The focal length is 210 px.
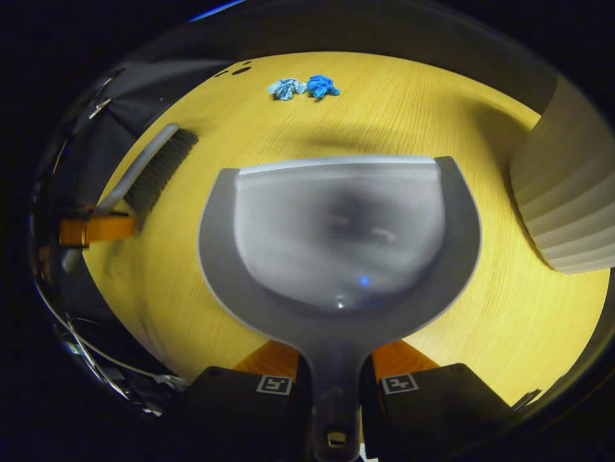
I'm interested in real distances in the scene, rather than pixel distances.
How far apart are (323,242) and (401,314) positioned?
0.266 ft

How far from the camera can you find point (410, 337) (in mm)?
116

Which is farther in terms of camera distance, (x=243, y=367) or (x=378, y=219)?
(x=378, y=219)

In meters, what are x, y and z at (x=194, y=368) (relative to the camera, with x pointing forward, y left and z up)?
(0.143, 0.126, -0.160)

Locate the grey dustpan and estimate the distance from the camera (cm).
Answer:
[338, 237], 15.1 cm

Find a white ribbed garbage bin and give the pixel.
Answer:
[578,199]

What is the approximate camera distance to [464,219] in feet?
0.393

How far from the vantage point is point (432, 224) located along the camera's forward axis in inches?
5.43

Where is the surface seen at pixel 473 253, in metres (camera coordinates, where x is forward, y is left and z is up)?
(0.103, -0.109, -0.017)

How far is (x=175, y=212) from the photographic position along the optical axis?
0.664 ft

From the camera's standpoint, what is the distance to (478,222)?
0.352 feet

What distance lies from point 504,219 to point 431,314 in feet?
0.428

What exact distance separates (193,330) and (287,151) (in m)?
0.220

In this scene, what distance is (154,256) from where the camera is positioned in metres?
0.193

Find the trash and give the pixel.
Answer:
[303, 87]

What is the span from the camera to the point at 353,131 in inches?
7.22

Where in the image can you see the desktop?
[514, 321]

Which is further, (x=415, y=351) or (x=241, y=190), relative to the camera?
(x=241, y=190)

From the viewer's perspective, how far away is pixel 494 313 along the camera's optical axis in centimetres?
10.1

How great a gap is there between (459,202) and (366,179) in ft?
0.261

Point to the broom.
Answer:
(147,169)

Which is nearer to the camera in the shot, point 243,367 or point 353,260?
point 243,367
